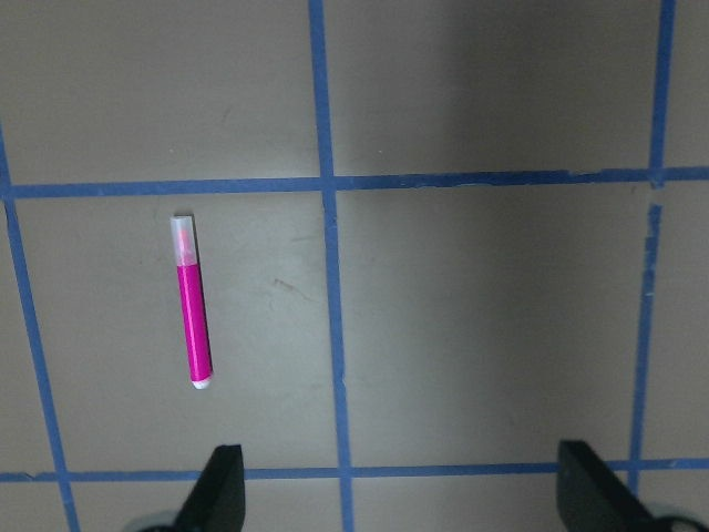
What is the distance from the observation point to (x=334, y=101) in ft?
1.20

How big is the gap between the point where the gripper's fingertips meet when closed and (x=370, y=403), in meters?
0.27

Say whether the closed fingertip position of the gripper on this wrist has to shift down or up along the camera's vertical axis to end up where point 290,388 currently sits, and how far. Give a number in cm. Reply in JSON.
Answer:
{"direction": "down", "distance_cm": 4.1}

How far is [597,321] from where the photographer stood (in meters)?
0.40

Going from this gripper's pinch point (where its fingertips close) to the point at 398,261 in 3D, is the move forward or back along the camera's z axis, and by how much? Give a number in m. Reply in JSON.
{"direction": "forward", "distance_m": 0.232}

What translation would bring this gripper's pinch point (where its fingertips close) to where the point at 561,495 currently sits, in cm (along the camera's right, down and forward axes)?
(4.4, 0.5, -1.9)

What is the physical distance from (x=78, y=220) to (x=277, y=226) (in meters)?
0.15

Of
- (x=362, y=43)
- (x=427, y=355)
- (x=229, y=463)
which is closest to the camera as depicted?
(x=229, y=463)

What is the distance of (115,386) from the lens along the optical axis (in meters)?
0.42

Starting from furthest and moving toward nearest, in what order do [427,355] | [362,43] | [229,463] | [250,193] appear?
[427,355] → [250,193] → [362,43] → [229,463]

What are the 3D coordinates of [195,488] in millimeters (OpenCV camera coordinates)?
(-38, 51, 120)

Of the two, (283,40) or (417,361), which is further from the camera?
(417,361)

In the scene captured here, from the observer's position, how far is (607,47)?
35.3 cm

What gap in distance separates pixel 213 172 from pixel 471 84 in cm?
19.6

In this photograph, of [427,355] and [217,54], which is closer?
[217,54]

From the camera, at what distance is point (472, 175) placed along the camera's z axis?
376 millimetres

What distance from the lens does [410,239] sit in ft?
1.27

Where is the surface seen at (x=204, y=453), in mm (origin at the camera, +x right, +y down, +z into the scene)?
(-129, 157, 435)

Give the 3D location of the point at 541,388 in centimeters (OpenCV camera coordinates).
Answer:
(14.8, 9.7, 41.5)

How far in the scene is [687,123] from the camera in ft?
1.20

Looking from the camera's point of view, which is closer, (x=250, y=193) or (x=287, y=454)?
(x=250, y=193)

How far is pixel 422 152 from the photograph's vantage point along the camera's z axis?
37.2cm

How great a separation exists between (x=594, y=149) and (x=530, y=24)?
0.10m

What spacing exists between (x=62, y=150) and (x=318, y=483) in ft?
1.09

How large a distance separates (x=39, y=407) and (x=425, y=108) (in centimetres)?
39.3

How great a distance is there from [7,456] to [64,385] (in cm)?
8.9

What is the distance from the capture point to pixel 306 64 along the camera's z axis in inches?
14.16
